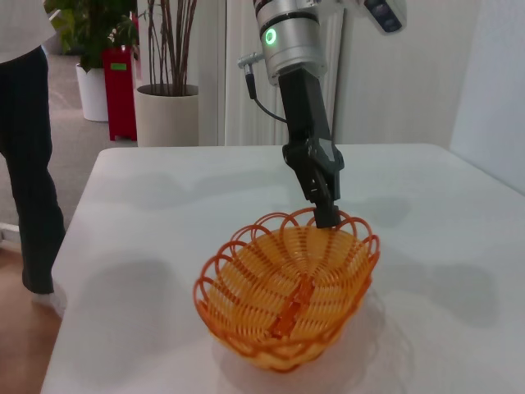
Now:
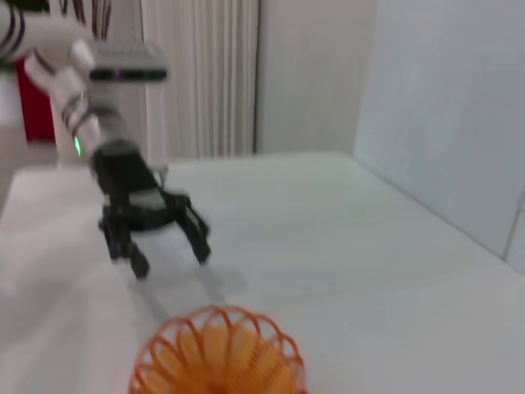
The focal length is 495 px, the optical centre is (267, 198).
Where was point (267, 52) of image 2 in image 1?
[350, 45]
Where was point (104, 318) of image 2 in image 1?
[184, 287]
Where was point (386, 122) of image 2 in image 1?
[489, 106]
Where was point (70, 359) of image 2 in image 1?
[149, 323]
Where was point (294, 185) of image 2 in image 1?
[382, 172]
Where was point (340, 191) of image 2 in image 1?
[435, 179]
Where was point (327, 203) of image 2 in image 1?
[420, 190]
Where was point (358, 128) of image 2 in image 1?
[454, 115]
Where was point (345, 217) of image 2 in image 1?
[442, 204]
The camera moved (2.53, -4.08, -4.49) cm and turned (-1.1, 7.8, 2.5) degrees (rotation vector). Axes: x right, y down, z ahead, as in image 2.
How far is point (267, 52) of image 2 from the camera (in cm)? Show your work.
Match in image 1: (350, 45)
Lens distortion: small
Without the rotation = (350, 45) rotated by (1.1, -7.8, -2.5) degrees = (275, 35)
Disparity in y = 35 - 52 = -17 px
Pixels from centre = 35 - 198 = -163 px
Depth = (focal length * move down - pixels from centre * move ahead) / disparity = (495 * (-4.08) - (-163) * (-4.49)) / (-17) = (-2019.6 - 731.87) / (-17) = -2751.47 / (-17) = 161.9 cm
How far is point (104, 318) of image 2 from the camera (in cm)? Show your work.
Match in image 1: (184, 287)
Lens distortion: small
Without the rotation = (184, 287) rotated by (1.1, -7.8, -2.5) degrees = (117, 285)
Disparity in y = 285 - 318 = -33 px
Pixels from centre = 285 - 198 = 87 px
Depth = (focal length * move down - pixels from centre * move ahead) / disparity = (495 * (-4.08) - 87 * (-4.49)) / (-33) = (-2019.6 - (-390.63)) / (-33) = -1628.97 / (-33) = 49.4 cm
